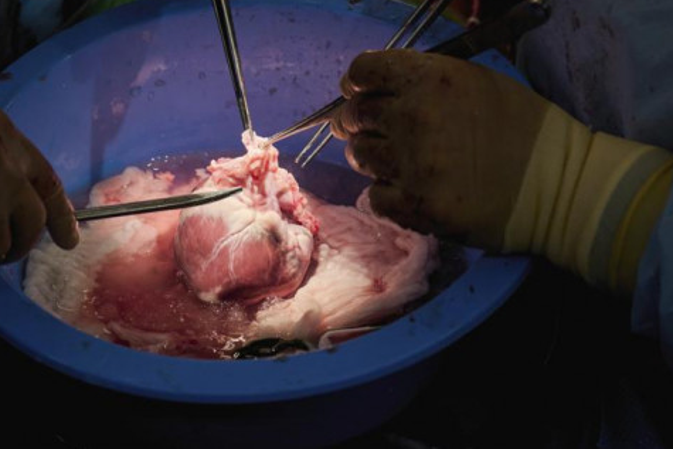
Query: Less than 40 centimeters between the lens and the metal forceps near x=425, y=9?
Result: No.
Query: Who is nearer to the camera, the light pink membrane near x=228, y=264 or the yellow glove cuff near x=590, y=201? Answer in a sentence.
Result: Looking at the light pink membrane near x=228, y=264 and the yellow glove cuff near x=590, y=201, the camera sits closer to the yellow glove cuff.
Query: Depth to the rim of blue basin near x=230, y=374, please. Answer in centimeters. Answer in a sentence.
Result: The depth of the rim of blue basin near x=230, y=374 is 64.3 centimeters.
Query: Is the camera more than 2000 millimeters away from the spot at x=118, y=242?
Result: No.
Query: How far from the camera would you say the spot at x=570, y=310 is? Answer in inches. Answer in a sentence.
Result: Along the camera's viewing axis, the spot at x=570, y=310 is 32.1 inches out.
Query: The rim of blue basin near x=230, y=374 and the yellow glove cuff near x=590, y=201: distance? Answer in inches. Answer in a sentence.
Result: The distance separating the rim of blue basin near x=230, y=374 and the yellow glove cuff near x=590, y=201 is roughly 8.7 inches.
